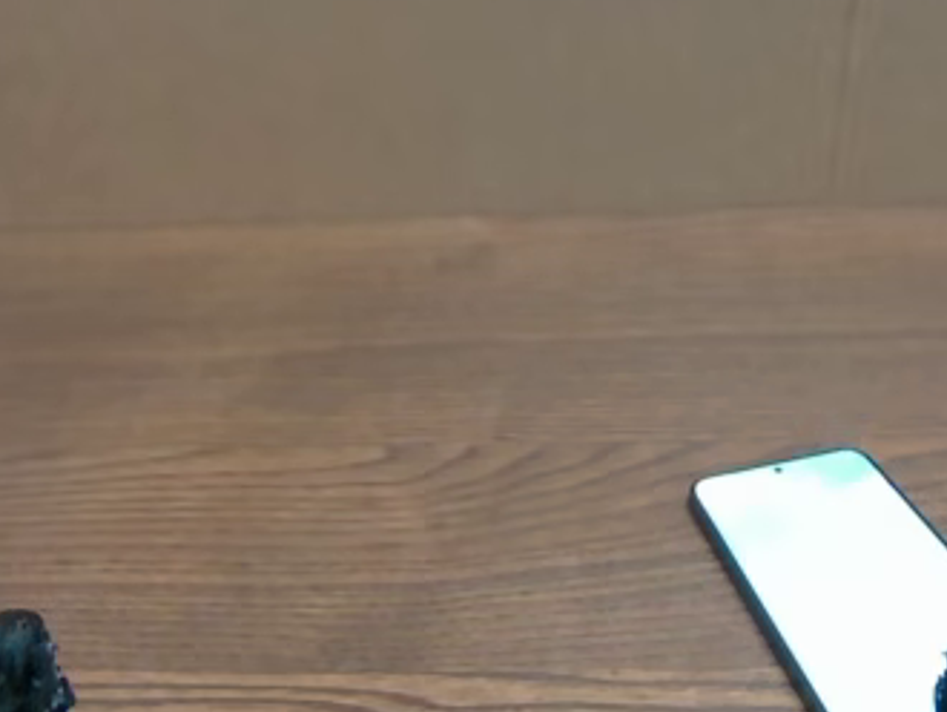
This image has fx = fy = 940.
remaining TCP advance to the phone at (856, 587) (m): 0.170
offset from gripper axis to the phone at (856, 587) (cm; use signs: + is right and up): [11.2, -13.8]
